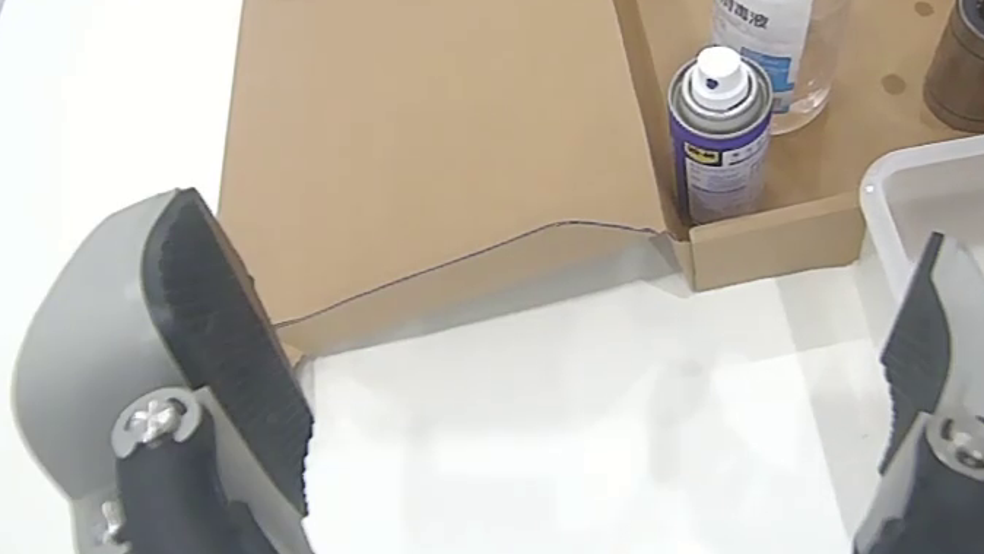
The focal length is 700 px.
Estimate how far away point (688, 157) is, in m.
0.31
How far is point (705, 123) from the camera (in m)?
0.29
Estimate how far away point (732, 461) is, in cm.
31.7
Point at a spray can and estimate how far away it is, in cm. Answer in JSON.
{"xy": [717, 97], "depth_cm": 28.2}
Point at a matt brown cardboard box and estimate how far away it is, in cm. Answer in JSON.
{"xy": [444, 123], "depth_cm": 38.3}
